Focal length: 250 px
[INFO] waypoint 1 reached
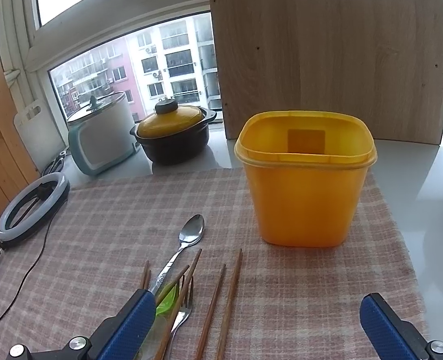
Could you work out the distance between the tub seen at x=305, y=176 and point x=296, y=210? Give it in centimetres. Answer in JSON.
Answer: {"estimate_cm": 5.0}
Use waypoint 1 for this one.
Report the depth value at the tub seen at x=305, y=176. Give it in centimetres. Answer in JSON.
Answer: {"estimate_cm": 22.4}
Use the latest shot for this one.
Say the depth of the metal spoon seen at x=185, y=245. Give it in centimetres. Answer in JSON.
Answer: {"estimate_cm": 33.9}
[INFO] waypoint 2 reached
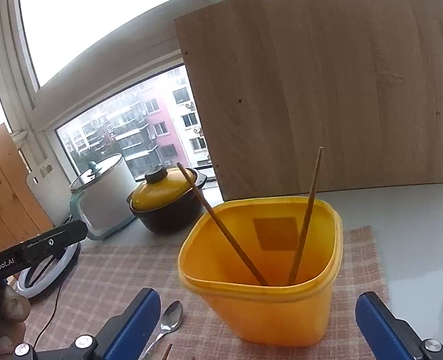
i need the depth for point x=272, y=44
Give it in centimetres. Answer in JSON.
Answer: {"estimate_cm": 39.3}
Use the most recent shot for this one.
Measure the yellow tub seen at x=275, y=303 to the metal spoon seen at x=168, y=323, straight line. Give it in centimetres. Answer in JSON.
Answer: {"estimate_cm": 22.1}
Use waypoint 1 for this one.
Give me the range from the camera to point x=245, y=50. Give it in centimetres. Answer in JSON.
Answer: {"estimate_cm": 48.3}
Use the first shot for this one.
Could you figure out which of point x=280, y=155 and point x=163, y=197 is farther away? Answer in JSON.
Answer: {"estimate": "point x=163, y=197"}
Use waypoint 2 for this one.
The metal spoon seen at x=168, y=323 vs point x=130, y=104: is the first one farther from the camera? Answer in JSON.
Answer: {"estimate": false}
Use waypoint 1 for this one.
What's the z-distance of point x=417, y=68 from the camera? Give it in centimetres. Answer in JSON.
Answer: {"estimate_cm": 39.4}
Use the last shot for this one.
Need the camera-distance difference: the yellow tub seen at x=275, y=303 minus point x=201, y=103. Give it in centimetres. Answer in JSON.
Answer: {"estimate_cm": -32.1}
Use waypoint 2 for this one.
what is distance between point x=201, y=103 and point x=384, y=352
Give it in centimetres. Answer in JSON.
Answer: {"estimate_cm": 48.3}
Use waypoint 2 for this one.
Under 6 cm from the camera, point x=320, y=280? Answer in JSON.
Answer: {"estimate": false}
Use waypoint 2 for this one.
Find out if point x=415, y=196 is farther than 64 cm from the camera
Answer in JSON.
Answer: {"estimate": false}
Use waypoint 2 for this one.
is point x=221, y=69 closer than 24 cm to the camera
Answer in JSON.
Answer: {"estimate": false}
